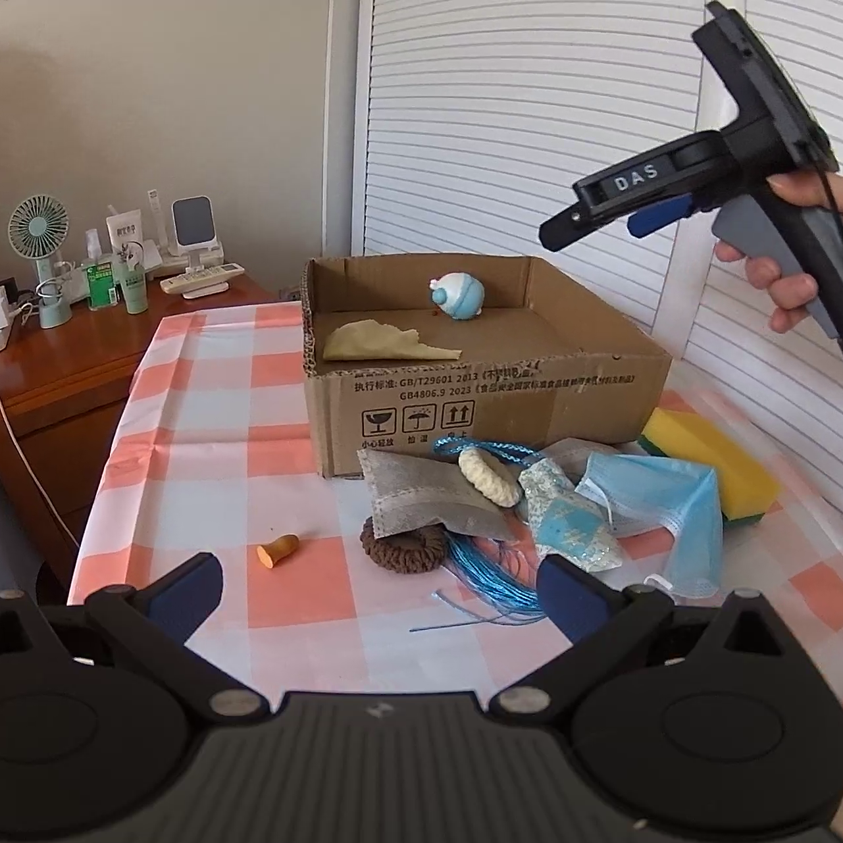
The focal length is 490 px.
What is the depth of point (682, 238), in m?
0.445
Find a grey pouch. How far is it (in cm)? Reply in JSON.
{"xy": [412, 491], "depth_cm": 26.2}
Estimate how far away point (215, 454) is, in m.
0.320
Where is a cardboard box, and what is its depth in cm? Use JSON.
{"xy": [551, 363], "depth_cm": 27.7}
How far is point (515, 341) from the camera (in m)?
0.440
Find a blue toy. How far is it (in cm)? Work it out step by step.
Location: (456, 292)
Edges: (456, 272), (456, 319)
Apparent span = 319 - 272 = 47 px
Real span ≈ 4.5 cm
Distance from the camera = focal length × real span / apparent span = 490 × 4.5 / 47 = 46.9 cm
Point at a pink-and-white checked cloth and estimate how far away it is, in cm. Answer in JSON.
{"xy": [211, 464], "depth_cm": 31.2}
